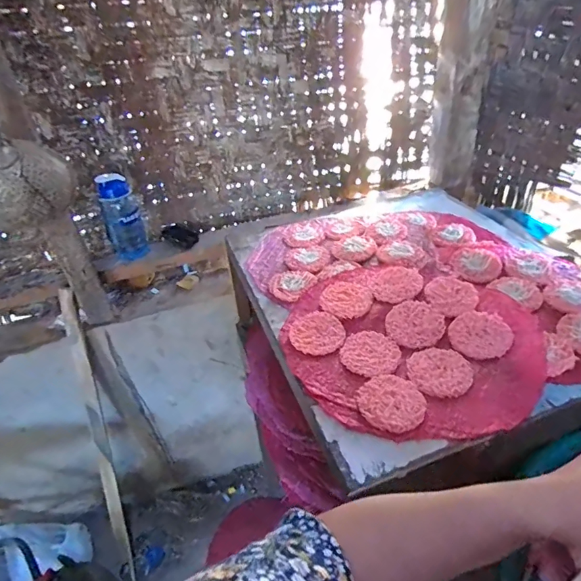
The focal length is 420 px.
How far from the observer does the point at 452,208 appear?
910 mm

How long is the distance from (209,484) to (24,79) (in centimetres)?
128.9

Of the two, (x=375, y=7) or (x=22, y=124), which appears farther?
(x=375, y=7)

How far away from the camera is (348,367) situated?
0.567 metres

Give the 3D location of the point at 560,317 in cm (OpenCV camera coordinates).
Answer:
(39.4, 3.9, 61.1)

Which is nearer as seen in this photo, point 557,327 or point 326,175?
point 557,327

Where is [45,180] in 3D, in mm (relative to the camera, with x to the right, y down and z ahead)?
(-446, -201, 763)

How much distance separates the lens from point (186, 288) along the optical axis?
1.129 meters

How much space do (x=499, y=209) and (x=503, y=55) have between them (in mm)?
374

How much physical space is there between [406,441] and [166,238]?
2.810ft

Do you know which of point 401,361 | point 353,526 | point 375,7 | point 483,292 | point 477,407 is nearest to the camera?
point 353,526

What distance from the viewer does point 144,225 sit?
3.568 ft

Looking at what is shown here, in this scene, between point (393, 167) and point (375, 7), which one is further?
point (393, 167)

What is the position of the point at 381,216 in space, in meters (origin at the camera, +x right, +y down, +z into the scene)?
(0.195, -0.159, 0.900)

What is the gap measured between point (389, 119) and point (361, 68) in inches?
6.00

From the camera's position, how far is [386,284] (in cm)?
67.9

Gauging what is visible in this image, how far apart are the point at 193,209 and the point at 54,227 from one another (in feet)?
1.168

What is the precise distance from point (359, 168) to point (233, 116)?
14.77 inches

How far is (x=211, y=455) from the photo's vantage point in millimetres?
1426

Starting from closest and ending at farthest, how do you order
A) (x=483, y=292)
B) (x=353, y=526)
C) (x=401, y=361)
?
(x=353, y=526)
(x=401, y=361)
(x=483, y=292)

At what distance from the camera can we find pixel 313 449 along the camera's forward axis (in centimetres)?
71.6

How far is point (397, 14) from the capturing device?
3.316 feet

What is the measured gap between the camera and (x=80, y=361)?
105.2 centimetres
